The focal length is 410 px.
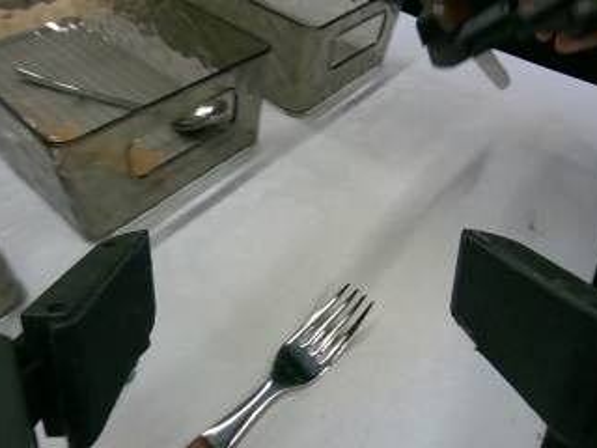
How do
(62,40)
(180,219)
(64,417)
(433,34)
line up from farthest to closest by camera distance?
1. (62,40)
2. (180,219)
3. (433,34)
4. (64,417)

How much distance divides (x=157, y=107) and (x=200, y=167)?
6.9 cm

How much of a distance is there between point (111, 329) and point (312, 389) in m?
0.15

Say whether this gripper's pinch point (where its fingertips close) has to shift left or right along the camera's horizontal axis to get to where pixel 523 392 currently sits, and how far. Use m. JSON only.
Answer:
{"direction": "right", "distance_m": 0.041}

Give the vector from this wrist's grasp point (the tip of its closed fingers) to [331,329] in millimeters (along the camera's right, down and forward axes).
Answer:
(15, 50, 110)

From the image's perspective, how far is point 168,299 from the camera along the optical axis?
219mm

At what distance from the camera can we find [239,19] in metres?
0.32

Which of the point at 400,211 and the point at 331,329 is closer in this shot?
the point at 331,329

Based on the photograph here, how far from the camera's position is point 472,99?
0.41 metres

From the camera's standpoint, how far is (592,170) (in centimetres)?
35.8

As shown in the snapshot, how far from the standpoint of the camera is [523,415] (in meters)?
0.21

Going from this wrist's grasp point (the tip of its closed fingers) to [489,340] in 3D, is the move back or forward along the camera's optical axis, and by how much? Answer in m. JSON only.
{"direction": "back", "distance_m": 0.025}

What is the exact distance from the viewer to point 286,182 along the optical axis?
0.29 metres

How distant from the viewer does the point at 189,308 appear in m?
0.22

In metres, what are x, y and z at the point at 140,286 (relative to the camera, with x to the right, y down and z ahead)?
(-0.035, 0.014, 0.087)

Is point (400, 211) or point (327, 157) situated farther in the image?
point (327, 157)

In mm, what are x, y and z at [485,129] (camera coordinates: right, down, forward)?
(168, -85, 375)

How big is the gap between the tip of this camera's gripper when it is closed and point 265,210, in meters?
0.16

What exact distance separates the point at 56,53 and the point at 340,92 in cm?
25.9

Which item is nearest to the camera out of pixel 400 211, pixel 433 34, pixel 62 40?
pixel 433 34

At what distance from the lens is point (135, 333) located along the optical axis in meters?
0.08

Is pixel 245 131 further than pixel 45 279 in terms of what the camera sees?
Yes

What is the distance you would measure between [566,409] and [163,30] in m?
0.35

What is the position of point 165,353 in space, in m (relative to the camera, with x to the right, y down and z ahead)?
(-0.067, 0.066, 0.200)

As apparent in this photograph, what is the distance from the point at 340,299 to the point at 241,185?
106 millimetres

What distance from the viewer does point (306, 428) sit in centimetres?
18.9

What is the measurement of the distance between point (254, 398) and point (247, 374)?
0.49 inches
